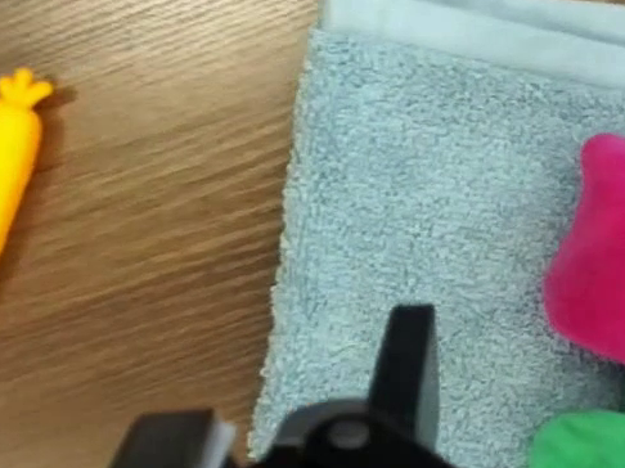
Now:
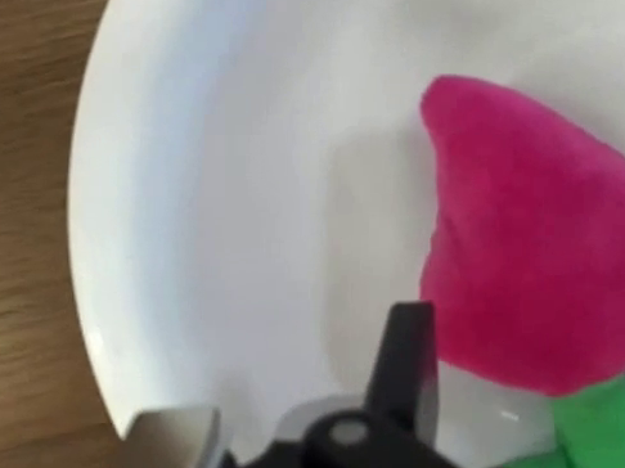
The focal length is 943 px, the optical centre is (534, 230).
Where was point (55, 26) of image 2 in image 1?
out of view
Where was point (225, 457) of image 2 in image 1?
on the gripper
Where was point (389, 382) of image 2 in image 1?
on the gripper
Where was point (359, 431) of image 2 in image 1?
on the gripper
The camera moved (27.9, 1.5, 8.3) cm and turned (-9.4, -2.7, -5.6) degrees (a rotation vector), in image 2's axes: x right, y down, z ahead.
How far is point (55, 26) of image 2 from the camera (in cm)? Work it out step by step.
Match in image 1: out of view, so can't triangulate
Estimated depth ≈ 23.6 cm
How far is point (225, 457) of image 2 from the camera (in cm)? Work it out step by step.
Match in image 1: it moves with the camera, so can't triangulate
Estimated depth ≈ 10.8 cm
